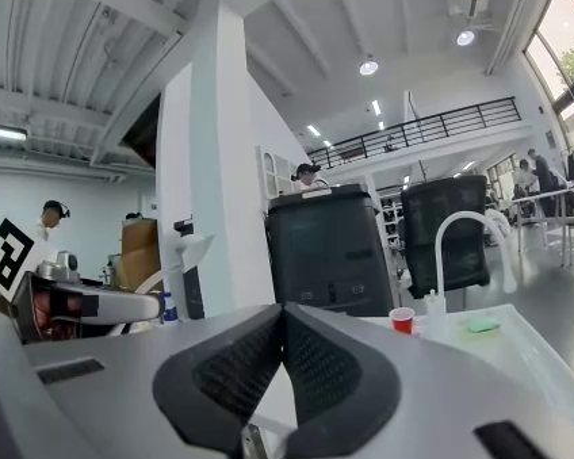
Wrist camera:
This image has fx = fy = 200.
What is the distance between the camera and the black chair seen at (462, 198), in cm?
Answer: 84 centimetres
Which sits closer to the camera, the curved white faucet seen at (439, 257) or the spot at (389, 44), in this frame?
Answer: the curved white faucet seen at (439, 257)
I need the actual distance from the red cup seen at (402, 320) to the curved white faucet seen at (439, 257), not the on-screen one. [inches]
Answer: 8 inches
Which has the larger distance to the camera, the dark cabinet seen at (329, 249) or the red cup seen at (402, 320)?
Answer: the dark cabinet
